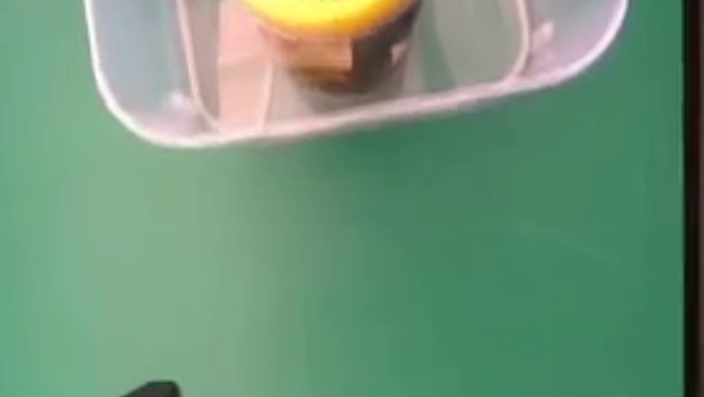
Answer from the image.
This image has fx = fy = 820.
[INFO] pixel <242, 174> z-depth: 30 cm
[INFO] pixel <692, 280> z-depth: 29 cm
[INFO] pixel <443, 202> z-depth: 29 cm
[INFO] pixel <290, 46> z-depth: 21 cm
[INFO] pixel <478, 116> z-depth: 30 cm
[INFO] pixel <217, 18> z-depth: 30 cm
